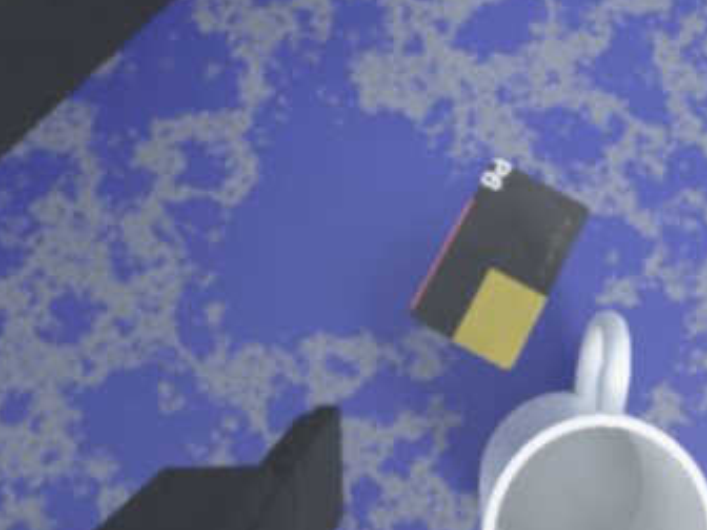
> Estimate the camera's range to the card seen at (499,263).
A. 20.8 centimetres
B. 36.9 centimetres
B.
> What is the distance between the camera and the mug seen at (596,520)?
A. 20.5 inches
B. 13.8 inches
B.
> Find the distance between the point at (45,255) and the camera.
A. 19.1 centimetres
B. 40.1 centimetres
B.
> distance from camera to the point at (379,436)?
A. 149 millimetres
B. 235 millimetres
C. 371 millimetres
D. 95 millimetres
C.
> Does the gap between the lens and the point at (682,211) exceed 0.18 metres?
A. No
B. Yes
B.
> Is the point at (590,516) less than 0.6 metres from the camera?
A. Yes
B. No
A.
